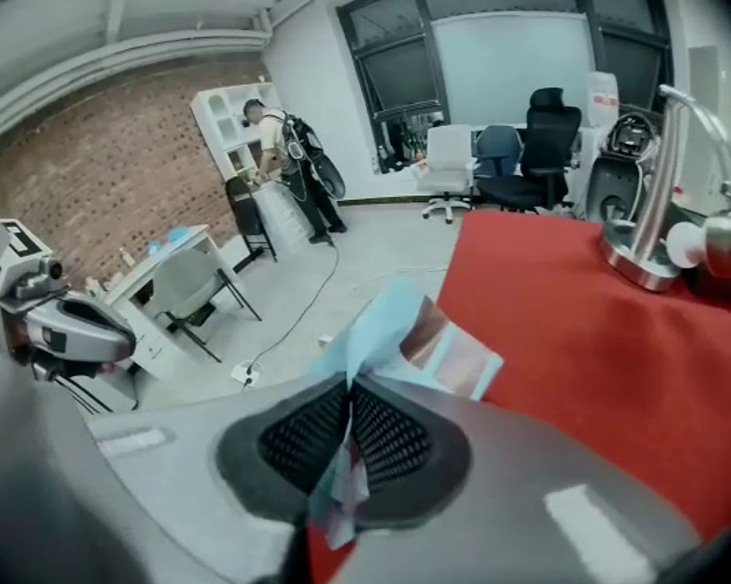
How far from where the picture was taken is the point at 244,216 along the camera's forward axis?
186.0 cm

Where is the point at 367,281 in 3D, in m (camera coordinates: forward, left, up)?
(1.528, -0.016, 0.081)

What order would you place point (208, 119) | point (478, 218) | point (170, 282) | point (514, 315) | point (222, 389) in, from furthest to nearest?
point (208, 119) → point (222, 389) → point (170, 282) → point (478, 218) → point (514, 315)

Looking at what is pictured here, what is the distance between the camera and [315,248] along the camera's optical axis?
6.899 ft

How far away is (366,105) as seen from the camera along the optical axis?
1.93 meters

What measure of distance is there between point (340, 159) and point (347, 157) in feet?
0.34

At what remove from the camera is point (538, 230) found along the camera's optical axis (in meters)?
0.30

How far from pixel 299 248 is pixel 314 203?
0.54 meters

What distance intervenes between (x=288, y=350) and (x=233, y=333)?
597 millimetres

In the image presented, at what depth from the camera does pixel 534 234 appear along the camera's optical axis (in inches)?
11.61

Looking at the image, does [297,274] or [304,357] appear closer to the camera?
[304,357]

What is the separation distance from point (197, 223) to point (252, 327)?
132.4 cm

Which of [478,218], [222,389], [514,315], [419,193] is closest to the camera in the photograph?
[514,315]

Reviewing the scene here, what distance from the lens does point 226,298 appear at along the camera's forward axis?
175.6 centimetres

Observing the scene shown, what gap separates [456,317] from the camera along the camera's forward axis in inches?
8.97

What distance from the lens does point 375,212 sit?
2.42 meters

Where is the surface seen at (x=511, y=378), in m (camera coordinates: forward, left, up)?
(0.165, -0.134, -0.081)

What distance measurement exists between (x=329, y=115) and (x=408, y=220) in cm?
161.9

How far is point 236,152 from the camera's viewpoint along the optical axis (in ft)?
5.64

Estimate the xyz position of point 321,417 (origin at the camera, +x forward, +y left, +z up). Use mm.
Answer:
(85, 19, -57)

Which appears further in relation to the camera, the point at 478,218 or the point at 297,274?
the point at 297,274

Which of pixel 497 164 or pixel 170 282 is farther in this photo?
pixel 497 164

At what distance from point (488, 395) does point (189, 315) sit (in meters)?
1.53
